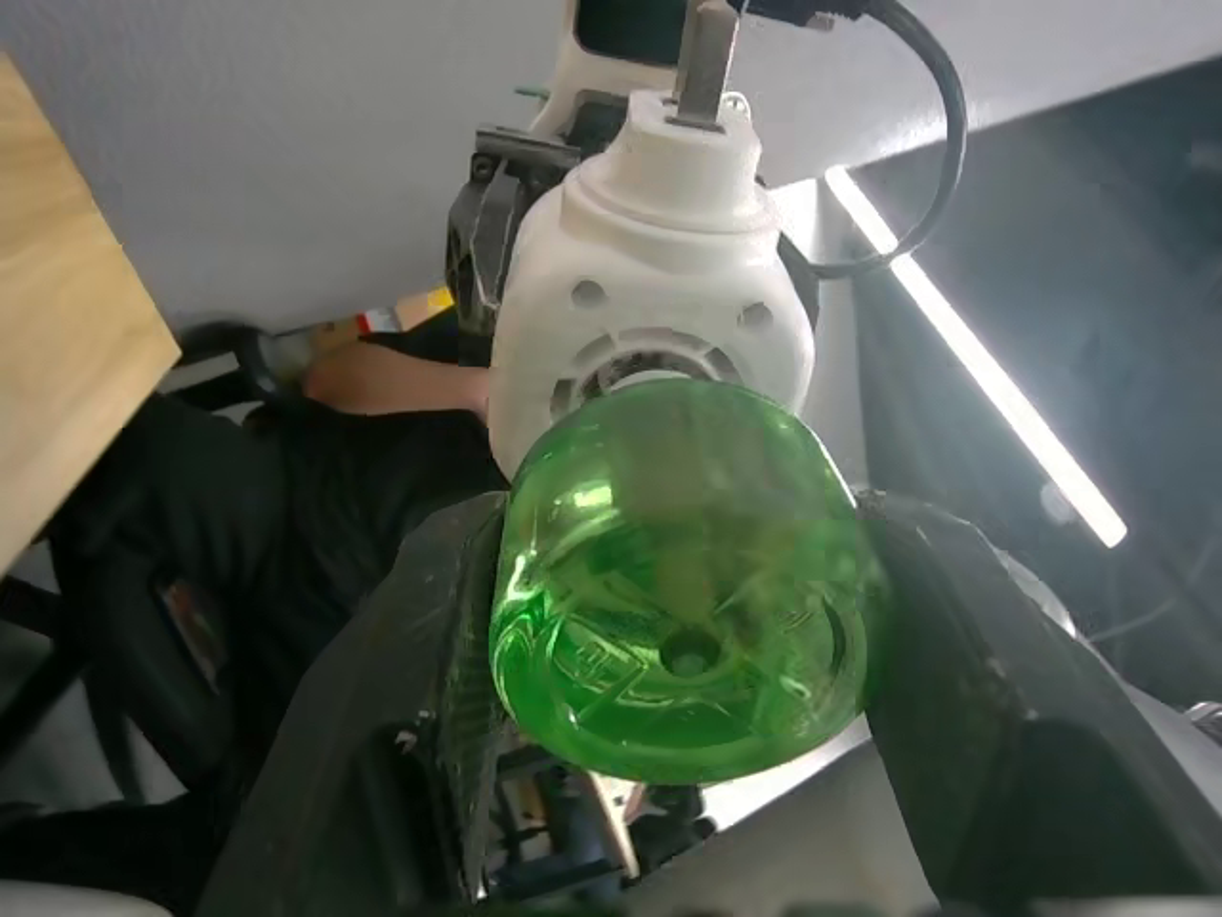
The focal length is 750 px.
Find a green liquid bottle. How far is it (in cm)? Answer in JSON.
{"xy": [690, 587], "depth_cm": 7.6}
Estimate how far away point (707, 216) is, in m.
0.108
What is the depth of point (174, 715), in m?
0.817
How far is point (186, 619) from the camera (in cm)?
82.6
